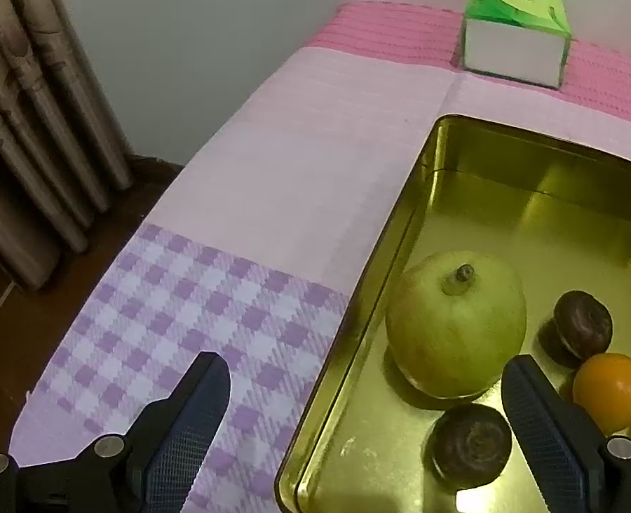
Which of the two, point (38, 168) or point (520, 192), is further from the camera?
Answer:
Point (38, 168)
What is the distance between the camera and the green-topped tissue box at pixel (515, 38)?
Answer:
30.7 cm
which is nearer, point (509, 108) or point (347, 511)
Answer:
Point (347, 511)
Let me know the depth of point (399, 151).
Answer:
30.1 cm
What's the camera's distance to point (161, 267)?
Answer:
26.8 cm
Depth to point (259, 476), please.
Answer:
18.9 cm
